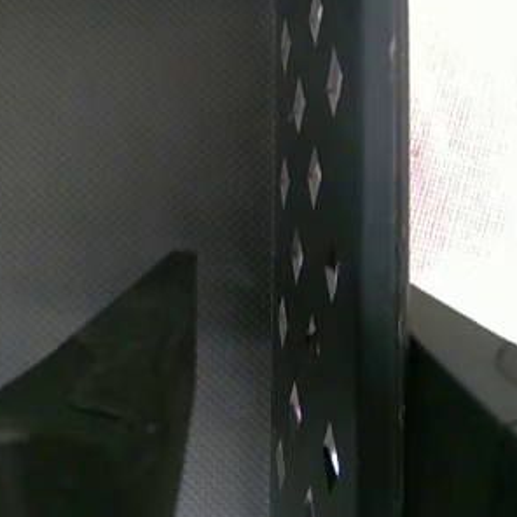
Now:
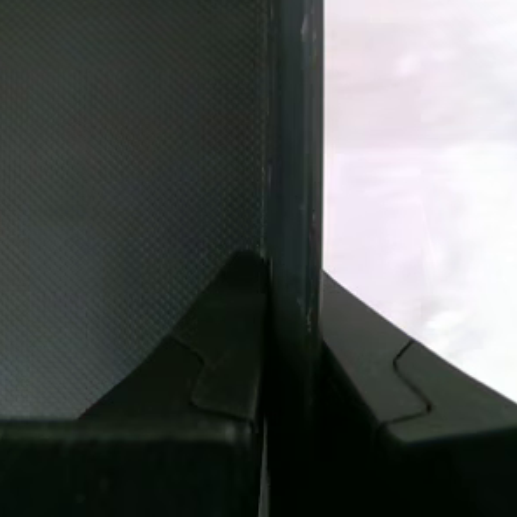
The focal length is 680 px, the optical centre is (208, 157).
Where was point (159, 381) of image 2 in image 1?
on the gripper
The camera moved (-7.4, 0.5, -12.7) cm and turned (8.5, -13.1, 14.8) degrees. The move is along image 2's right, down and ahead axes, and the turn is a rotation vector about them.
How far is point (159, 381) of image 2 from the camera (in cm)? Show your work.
In image 1: it moves with the camera, so can't triangulate
Depth: about 6.4 cm
